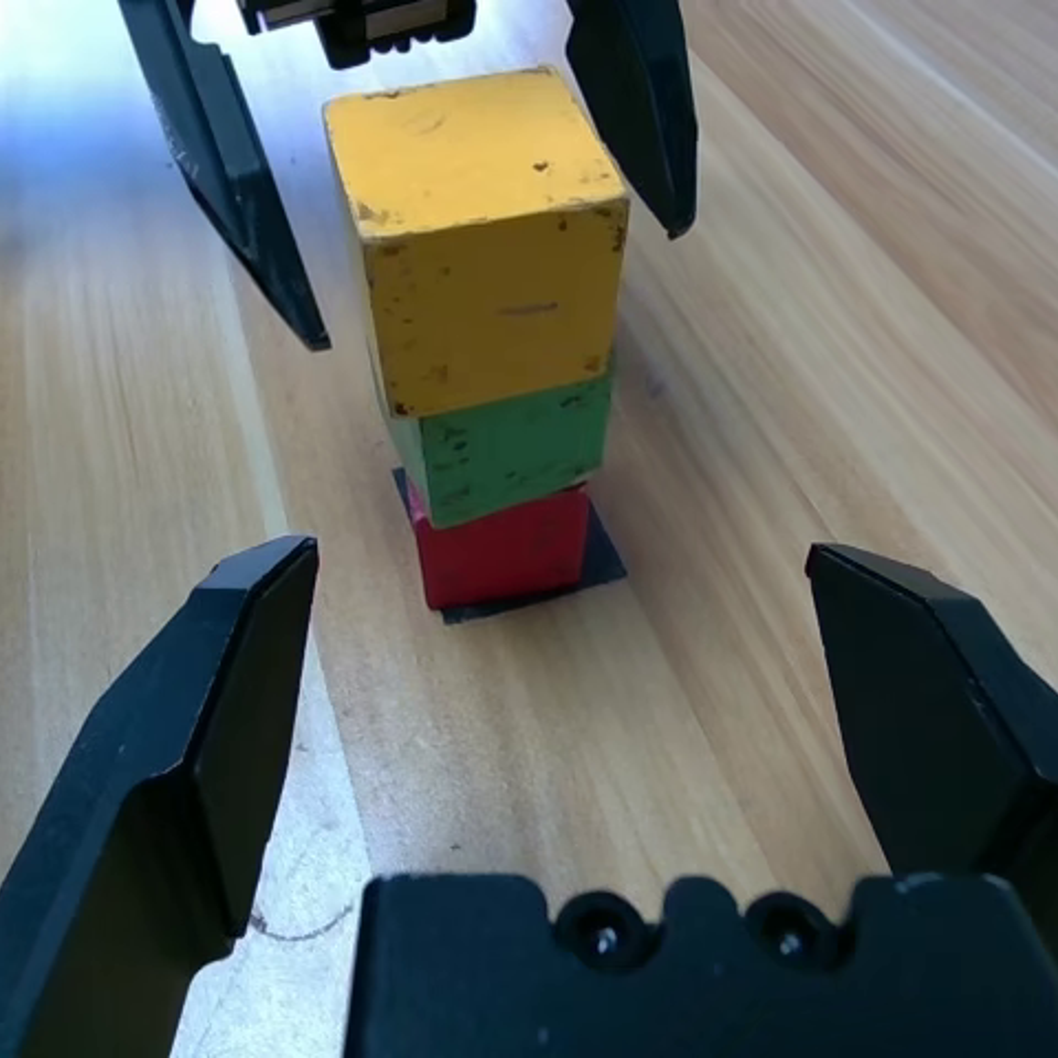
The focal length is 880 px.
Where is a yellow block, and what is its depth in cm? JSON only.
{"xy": [481, 181], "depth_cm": 13.0}
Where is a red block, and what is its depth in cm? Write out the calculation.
Pixel: (525, 549)
Endpoints: (417, 547), (583, 547)
Size in the image = 583 - 417 = 166 px
Physical size: about 4.1 cm
Depth = focal length * physical size / size in the image = 880 * 4.1 / 166 = 21.7 cm
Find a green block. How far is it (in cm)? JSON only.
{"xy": [474, 461], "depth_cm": 17.1}
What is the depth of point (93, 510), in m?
0.25
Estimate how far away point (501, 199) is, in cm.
12.7
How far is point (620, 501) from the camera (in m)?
0.24
